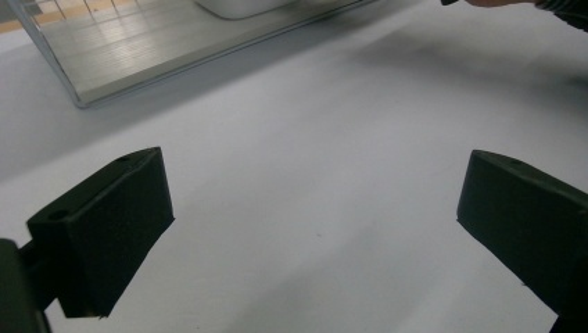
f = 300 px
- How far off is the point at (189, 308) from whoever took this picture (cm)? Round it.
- around 14 centimeters
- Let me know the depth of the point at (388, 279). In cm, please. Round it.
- around 15 centimeters
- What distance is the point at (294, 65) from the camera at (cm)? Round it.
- around 28 centimeters
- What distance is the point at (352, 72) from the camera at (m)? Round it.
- around 0.28 meters
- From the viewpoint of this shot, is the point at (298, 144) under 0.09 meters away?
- no
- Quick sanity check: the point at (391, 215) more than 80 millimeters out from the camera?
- yes
